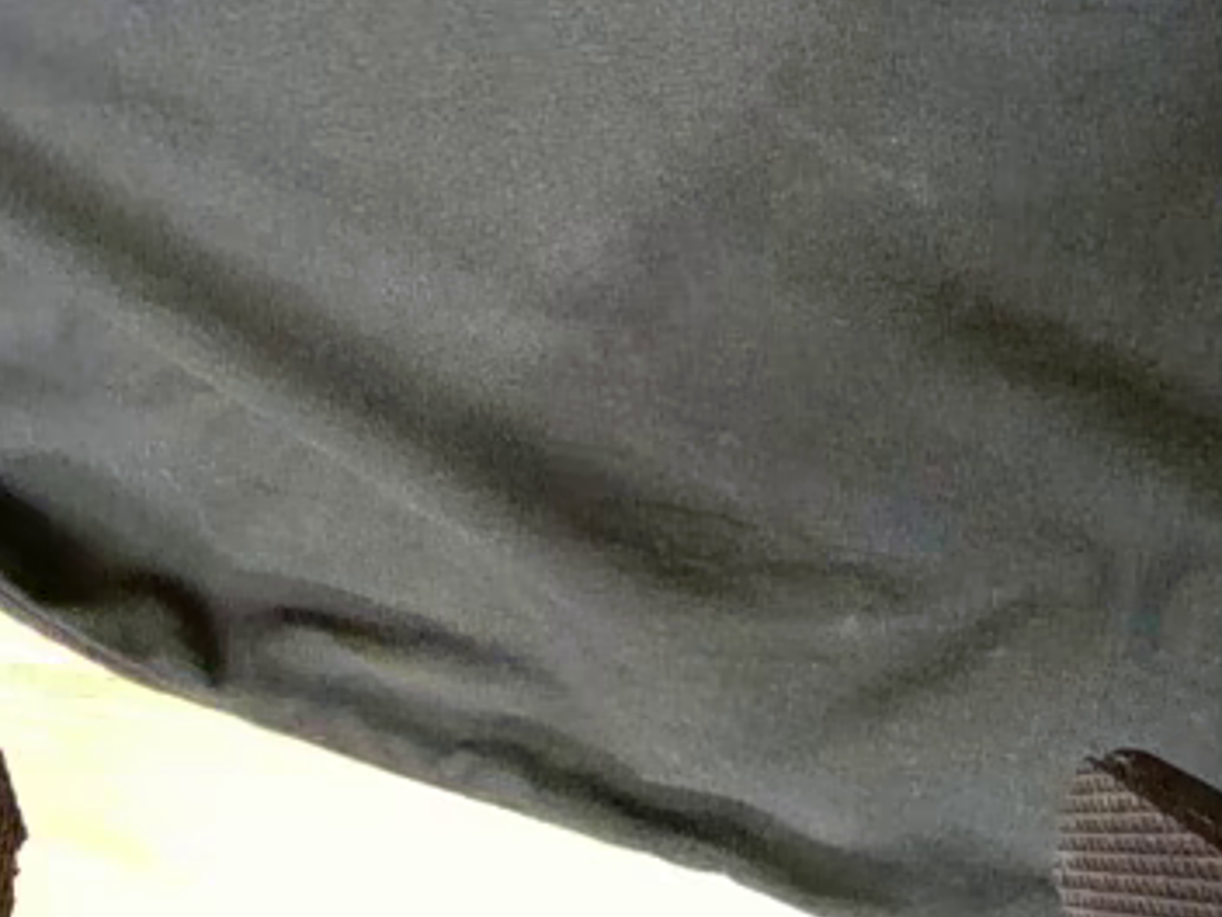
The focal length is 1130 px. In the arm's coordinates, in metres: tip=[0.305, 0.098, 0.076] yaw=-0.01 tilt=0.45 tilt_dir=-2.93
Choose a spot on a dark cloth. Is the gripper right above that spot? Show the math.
Dark cloth: at (737, 296)
Spot straight below the gripper: (800, 365)
Error right in the picture ~ -0.010 m
Error up in the picture ~ 0.008 m
Picture right, in the arm's axes = (cos(yaw), sin(yaw)) = (cos(-0.01), sin(-0.01)) = (1.000, -0.010)
Picture up, in the arm's axes = (-sin(yaw), cos(yaw)) = (0.010, 1.000)
Move = error right * picture right + error up * picture up = -0.010 * (1.000, -0.010) + 0.008 * (0.010, 1.000) = (-0.010, 0.008) m
Goal = tip + move = (0.305, 0.098) + (-0.010, 0.008) = (0.295, 0.106) m
Distance to move = sqrt((-0.010)**2 + 0.008**2) = 0.013 m
Lined up (within 0.02 m)? 0.013 < 0.02, so yes
